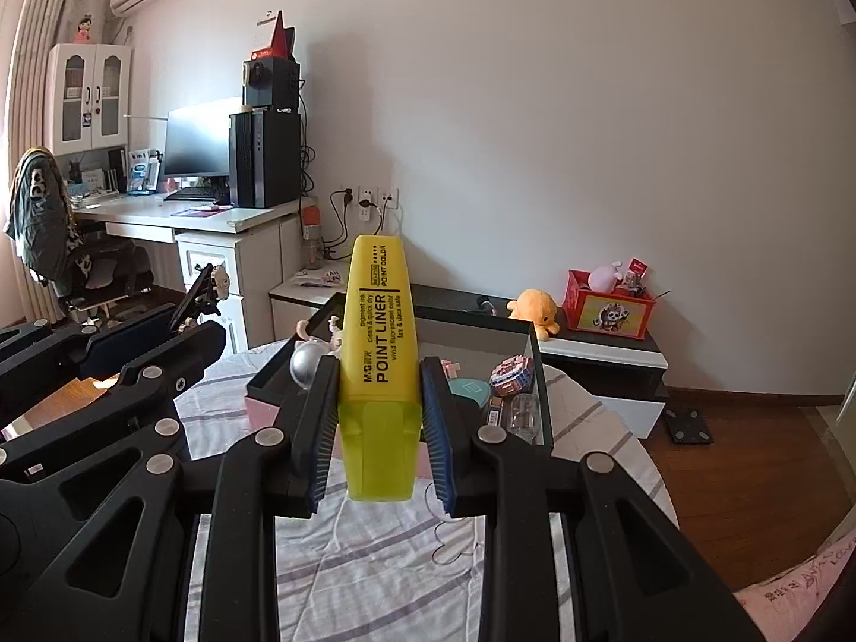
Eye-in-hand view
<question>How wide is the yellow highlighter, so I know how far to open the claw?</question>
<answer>0.022 m.</answer>
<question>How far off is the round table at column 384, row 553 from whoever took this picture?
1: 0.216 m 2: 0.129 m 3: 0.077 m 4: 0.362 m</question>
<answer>1</answer>
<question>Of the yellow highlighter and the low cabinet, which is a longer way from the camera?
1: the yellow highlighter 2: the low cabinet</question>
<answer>2</answer>
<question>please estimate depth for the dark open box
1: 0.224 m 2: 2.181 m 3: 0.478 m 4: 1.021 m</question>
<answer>3</answer>
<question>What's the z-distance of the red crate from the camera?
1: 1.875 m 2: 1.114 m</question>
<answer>2</answer>
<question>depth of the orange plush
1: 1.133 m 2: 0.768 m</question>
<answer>1</answer>
